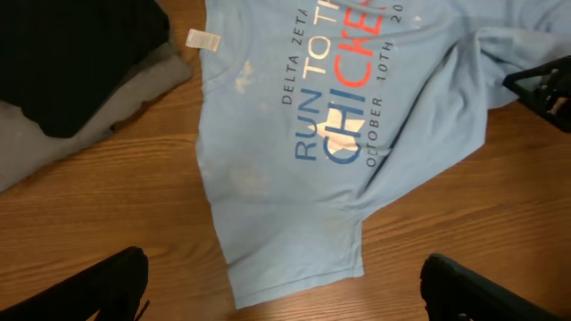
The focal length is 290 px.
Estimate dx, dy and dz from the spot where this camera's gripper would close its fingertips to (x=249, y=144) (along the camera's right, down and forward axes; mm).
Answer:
(-54, -59, 333)

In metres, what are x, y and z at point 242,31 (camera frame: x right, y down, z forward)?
(-0.065, -0.190, 0.424)

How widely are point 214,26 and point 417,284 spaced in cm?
50.2

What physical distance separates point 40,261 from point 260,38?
0.452 meters

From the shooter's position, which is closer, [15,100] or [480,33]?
[15,100]

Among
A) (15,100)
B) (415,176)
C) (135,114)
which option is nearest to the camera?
(15,100)

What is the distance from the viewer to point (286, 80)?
0.430 metres

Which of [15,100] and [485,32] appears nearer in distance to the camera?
[15,100]

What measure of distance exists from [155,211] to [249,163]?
0.504 ft

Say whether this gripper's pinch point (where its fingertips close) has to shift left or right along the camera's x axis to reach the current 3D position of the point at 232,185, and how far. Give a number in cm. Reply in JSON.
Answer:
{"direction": "left", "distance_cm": 7.9}

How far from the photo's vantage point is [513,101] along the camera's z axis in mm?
457

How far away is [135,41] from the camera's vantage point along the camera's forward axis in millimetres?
322

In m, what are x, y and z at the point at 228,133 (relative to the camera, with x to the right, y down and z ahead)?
(-0.085, -0.041, 0.425)

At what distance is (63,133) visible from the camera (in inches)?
13.21

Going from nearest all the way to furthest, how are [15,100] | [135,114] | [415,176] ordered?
[15,100] < [135,114] < [415,176]

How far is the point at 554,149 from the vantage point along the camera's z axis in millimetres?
465

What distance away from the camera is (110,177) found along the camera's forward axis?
0.416 meters

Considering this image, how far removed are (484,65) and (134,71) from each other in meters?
0.509

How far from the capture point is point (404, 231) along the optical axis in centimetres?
45.0

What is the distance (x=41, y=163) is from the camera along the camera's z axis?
0.352 meters

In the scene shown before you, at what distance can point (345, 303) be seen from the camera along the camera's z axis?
446 mm

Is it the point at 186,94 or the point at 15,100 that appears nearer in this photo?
the point at 15,100

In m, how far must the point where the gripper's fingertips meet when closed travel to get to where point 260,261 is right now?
0.361

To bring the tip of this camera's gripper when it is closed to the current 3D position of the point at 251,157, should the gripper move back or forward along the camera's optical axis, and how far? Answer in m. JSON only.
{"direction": "forward", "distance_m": 0.333}

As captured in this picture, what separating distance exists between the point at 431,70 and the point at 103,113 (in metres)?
0.465

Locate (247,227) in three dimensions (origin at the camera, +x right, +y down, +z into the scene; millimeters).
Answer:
(-58, 99, 432)

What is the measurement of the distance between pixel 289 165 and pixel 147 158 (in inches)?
8.13
